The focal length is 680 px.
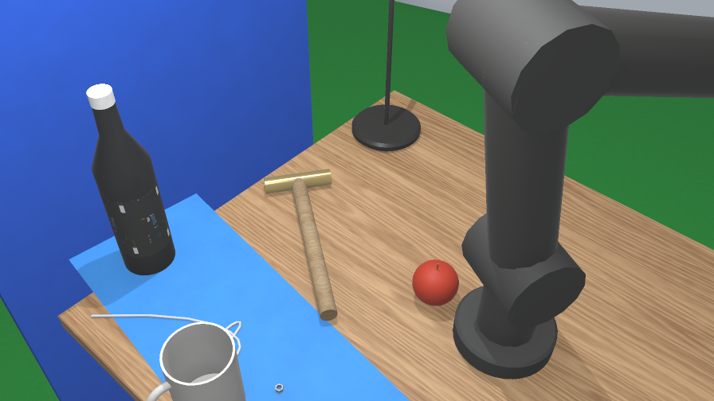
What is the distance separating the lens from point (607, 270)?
3.342 ft

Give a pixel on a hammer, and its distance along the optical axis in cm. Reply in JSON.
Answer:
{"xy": [309, 231], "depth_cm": 103.7}

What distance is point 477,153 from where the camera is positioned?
3.985 feet

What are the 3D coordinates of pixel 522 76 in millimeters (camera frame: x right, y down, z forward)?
(130, -97, 535)

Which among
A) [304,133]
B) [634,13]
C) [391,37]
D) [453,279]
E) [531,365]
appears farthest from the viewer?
[304,133]

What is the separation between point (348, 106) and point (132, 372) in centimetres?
205.7

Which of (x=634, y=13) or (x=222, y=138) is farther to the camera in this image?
(x=222, y=138)

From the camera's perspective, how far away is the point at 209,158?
141.4cm

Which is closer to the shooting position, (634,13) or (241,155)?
(634,13)

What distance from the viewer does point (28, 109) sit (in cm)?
104.8

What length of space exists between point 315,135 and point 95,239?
1.487 meters

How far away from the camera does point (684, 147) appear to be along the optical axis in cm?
265.2

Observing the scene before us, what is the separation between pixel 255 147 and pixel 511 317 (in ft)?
2.841

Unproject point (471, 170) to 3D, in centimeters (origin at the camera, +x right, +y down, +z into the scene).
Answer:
(19.8, -5.2, 118.0)

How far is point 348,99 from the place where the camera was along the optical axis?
2.870 meters

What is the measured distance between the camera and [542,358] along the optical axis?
87.0 cm

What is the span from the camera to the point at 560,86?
0.559 m

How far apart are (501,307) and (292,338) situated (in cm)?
29.5

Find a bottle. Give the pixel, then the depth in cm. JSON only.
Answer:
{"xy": [129, 190], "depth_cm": 89.2}
